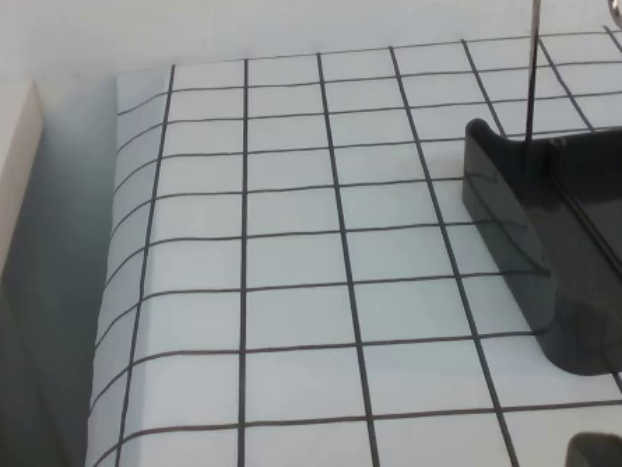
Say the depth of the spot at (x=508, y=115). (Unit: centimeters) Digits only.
51
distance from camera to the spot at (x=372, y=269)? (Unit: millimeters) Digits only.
393
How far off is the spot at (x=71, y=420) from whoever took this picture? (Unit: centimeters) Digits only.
78
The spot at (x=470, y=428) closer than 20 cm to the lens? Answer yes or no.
No.
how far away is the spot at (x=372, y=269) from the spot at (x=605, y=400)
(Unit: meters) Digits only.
0.12
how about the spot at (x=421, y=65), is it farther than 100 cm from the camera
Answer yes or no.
No.
